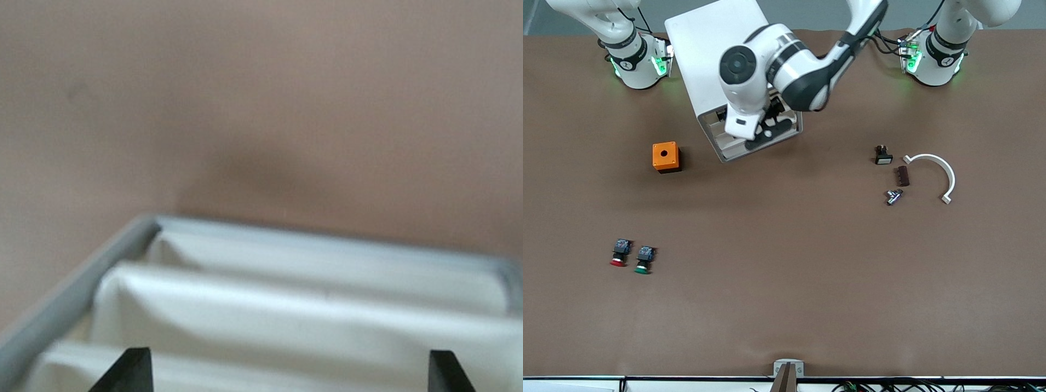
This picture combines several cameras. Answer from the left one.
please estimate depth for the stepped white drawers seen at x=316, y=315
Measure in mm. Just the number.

275

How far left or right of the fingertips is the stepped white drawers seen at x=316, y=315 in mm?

right 8

